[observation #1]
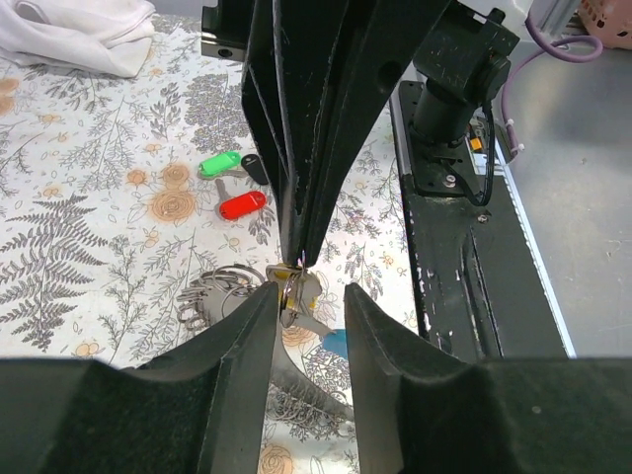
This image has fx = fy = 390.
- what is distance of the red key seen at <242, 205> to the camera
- 37.8 centimetres
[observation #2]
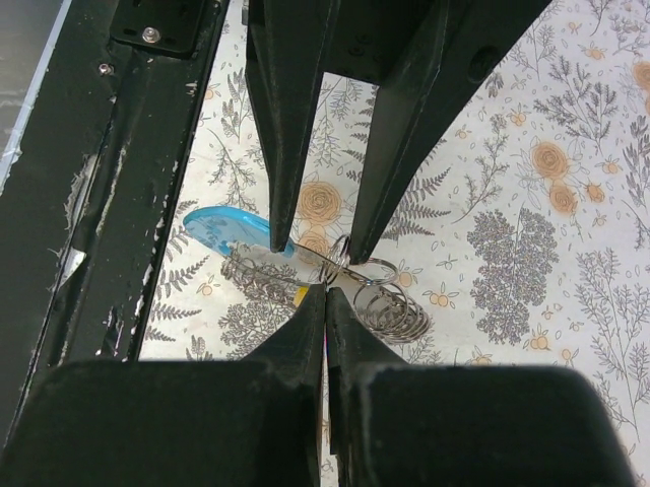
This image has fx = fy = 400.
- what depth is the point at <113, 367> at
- 3.4 centimetres
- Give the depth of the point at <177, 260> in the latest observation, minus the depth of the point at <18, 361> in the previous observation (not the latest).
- 27.3 centimetres
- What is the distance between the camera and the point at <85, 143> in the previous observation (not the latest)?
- 41.5 centimetres
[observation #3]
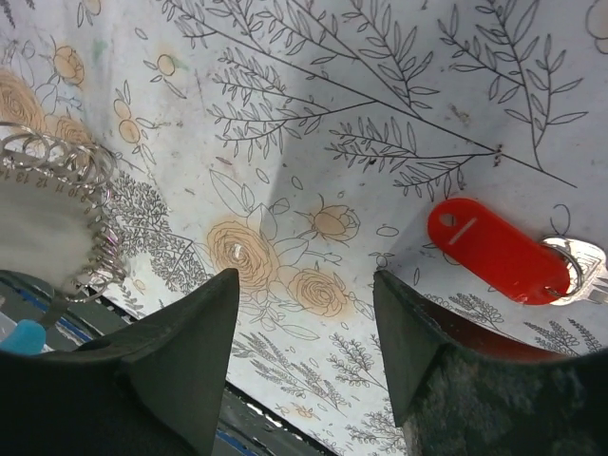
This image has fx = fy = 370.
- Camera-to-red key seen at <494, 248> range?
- 12.2 centimetres
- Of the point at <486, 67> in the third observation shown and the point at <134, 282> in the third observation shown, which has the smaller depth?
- The point at <486, 67> in the third observation shown
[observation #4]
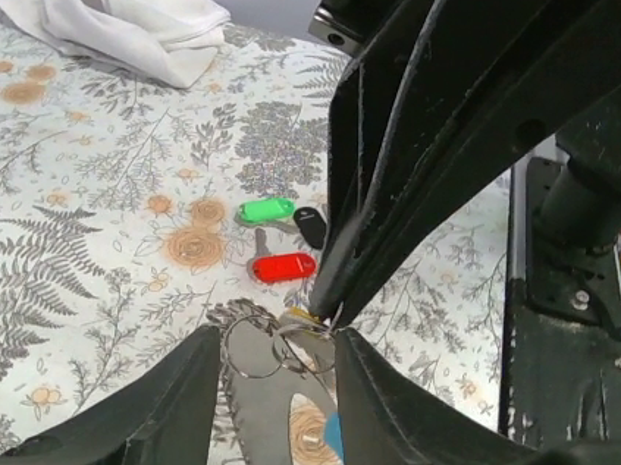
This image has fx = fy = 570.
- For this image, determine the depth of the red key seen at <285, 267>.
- 41.7 centimetres
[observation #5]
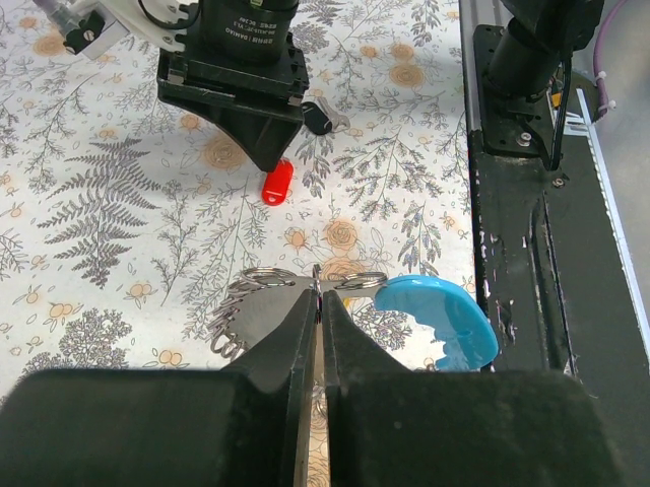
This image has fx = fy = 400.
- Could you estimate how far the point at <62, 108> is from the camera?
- 39.6 centimetres
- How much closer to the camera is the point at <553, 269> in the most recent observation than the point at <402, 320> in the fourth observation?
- 7.6 centimetres
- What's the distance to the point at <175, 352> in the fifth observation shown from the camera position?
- 28.7 centimetres
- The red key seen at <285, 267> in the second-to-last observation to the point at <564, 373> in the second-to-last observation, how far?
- 20.5 centimetres
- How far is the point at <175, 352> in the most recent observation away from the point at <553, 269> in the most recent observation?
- 30.8 centimetres
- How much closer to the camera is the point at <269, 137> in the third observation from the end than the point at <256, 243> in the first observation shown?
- 22.0 centimetres
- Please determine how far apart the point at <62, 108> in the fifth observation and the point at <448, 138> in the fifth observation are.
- 39.3 centimetres
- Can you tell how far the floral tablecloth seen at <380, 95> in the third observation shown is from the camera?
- 11.6 centimetres
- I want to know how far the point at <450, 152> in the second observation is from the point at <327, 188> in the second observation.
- 12.4 centimetres
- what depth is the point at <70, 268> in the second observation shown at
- 29.2 centimetres
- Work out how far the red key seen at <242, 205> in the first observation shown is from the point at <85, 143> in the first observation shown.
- 19.7 centimetres
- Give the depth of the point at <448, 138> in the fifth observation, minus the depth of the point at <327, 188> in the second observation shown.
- 5.3 centimetres
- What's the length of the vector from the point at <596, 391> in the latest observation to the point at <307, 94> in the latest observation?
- 36.9 centimetres
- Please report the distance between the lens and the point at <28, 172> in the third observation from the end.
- 15.2 centimetres
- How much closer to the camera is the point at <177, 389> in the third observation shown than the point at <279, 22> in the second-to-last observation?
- 67.4 centimetres
